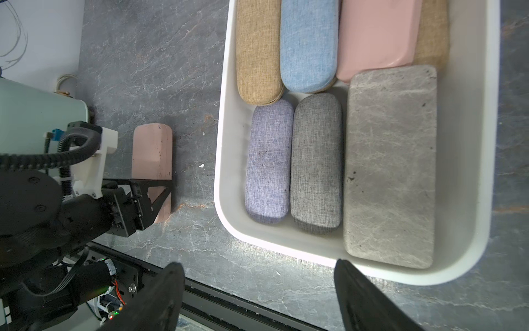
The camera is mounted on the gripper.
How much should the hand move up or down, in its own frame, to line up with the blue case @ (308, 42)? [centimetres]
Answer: up by 10.8
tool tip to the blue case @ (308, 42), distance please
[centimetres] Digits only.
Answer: 19.9
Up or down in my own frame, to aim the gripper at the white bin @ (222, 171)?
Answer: down
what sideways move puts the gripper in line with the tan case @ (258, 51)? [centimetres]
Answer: left by 0.4
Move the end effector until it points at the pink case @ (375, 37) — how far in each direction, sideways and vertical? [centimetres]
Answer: right by 10.7 / up by 11.0
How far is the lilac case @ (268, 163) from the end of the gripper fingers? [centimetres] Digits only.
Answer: 15.3
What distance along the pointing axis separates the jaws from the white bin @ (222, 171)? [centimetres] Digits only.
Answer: 14.5
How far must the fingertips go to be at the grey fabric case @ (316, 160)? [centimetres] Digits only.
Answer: 14.8
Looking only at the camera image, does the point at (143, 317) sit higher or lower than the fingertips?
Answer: Lower.
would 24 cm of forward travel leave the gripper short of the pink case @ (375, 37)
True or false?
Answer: False.
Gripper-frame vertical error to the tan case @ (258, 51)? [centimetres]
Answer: up by 10.3
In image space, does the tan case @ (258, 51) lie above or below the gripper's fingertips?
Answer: Above.
